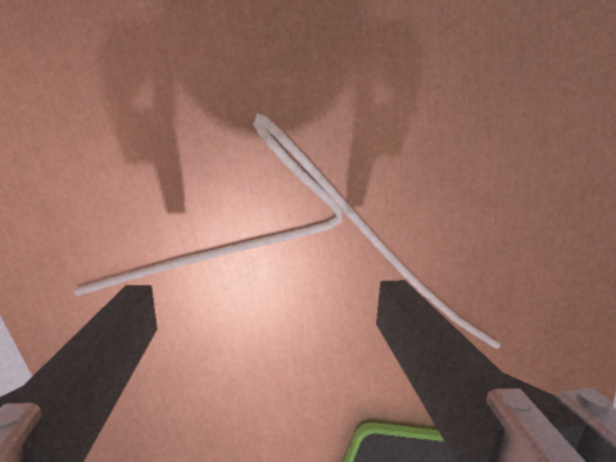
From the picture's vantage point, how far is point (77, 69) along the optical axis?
0.133m

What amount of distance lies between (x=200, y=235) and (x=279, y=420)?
0.141 meters

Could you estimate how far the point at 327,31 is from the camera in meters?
0.147

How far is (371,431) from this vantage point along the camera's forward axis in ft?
0.726

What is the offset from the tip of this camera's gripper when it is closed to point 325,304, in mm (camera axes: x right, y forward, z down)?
(24, 77, 17)

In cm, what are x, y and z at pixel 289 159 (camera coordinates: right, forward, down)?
(-1.0, 15.8, -3.6)

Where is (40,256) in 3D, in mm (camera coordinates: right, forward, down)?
(-142, 154, 13)

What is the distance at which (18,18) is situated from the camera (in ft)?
0.404

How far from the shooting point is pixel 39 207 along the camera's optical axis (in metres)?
0.147

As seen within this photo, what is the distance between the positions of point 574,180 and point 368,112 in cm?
12.6

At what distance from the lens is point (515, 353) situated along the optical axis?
22.9cm

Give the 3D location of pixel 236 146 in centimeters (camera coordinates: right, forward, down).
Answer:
(-3.6, 15.5, -4.2)

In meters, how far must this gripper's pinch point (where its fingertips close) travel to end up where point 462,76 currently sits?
0.145

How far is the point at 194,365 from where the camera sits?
0.191 meters

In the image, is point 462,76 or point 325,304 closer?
point 462,76

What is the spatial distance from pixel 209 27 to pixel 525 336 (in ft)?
0.854

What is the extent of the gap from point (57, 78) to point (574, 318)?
32.6cm

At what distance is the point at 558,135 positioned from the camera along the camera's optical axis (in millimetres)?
183

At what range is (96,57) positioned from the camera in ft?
0.436

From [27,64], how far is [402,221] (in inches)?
7.73

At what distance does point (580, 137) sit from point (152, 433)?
31.0 centimetres
